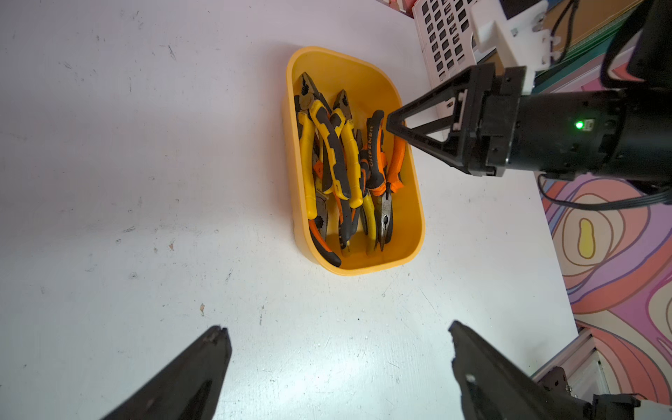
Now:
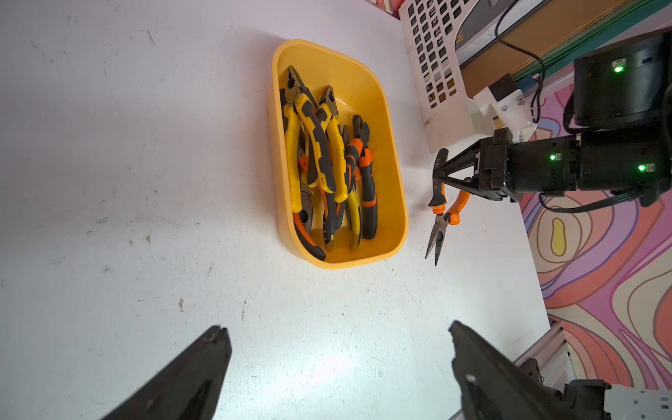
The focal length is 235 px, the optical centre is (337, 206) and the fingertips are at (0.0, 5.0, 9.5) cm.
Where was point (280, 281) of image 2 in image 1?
[296, 287]
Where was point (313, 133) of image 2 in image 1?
[327, 139]
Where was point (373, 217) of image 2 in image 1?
[389, 221]
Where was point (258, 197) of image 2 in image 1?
[274, 204]
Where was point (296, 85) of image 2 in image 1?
[310, 91]
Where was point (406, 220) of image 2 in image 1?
[422, 224]
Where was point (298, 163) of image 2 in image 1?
[312, 170]
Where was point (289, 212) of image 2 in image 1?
[305, 219]
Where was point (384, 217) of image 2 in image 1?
[400, 221]
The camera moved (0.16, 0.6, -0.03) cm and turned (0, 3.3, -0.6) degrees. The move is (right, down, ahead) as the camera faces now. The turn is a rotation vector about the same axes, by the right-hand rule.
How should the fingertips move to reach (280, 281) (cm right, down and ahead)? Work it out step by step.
Same point in image 1: (296, 287)
Lens distortion: small
Without the rotation = (296, 287) rotated by (0, -3.3, 0.6) degrees = (281, 287)
Parallax in y = 287 - 281 = 6 px, too small to triangulate
Depth by eye ~ 26.6 cm
Right of the camera ~ -6.5 cm
Down from the camera ~ 8.0 cm
From the fingertips = (right, down, depth) - fingertips = (-6.5, 8.0, 26.6) - (0.0, 5.0, 9.5) = (-6.5, 3.0, 17.1) cm
Would closing now pinch that exact spot? no
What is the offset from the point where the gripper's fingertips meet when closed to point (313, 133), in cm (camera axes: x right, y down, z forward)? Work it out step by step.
Same point in image 1: (327, 139)
Lens distortion: small
Without the rotation = (327, 139) rotated by (0, -3.3, 0.6) degrees = (314, 139)
Parallax in y = 139 - 133 = 6 px, too small to triangulate
Depth by eye ~ 23.9 cm
Right of the camera ~ -2.4 cm
Down from the camera ~ -7.0 cm
From the fingertips = (right, down, depth) - fingertips = (-2.4, -7.0, 23.9) - (0.0, 5.0, 9.5) = (-2.4, -12.0, 14.4) cm
Would closing now pinch that exact spot? no
